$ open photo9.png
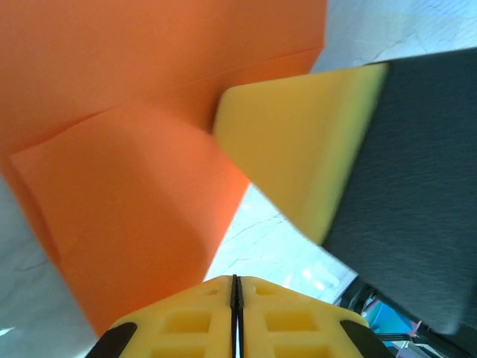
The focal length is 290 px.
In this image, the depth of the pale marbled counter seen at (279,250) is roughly 149 millimetres.
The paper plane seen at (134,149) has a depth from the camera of 66 millimetres.
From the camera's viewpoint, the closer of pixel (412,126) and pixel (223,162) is pixel (412,126).
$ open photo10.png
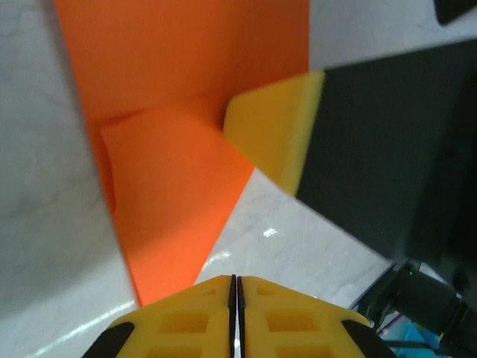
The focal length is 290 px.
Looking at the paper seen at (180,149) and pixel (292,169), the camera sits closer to pixel (292,169).
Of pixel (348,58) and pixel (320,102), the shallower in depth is pixel (320,102).
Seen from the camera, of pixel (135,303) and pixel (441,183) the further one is pixel (135,303).
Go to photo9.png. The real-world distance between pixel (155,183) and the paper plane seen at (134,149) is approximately 12 millimetres.
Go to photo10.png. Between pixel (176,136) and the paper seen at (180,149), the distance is 5 millimetres.
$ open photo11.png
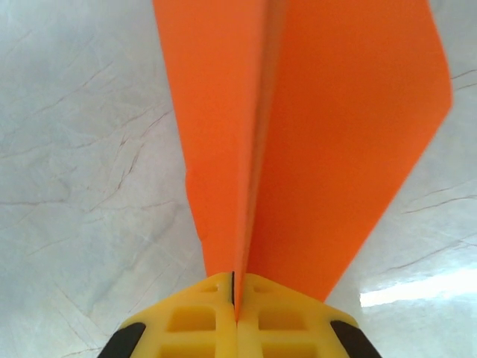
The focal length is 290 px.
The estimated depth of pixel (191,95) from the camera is 118 millimetres.
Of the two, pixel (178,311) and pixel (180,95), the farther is pixel (180,95).
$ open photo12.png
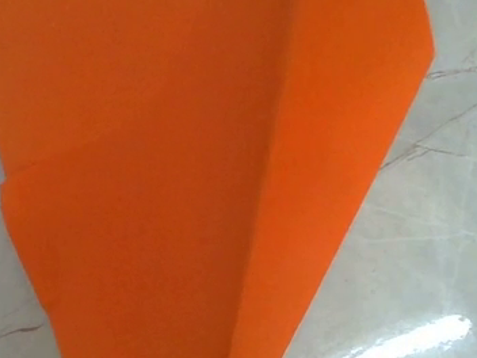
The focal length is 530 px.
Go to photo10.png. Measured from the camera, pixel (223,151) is 114 millimetres away.
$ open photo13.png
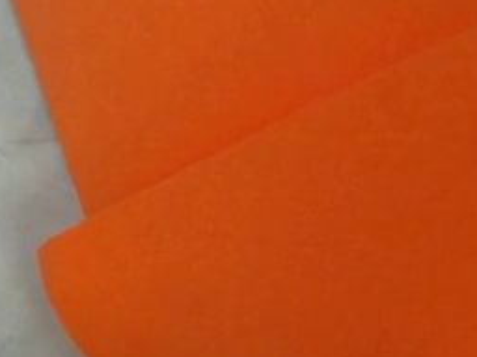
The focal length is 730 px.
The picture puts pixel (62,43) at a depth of 109 millimetres.
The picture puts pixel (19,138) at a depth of 108 millimetres.
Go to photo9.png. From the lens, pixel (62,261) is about 64 millimetres away.
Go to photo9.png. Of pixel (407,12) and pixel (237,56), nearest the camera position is pixel (237,56).
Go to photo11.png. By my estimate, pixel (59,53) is 129 millimetres from the camera.
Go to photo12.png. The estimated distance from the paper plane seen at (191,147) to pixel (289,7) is 37 millimetres.
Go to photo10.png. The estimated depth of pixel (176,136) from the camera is 98 millimetres.
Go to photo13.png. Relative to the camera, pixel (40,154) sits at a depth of 108 millimetres.
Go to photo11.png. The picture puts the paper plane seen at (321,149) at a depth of 109 millimetres.
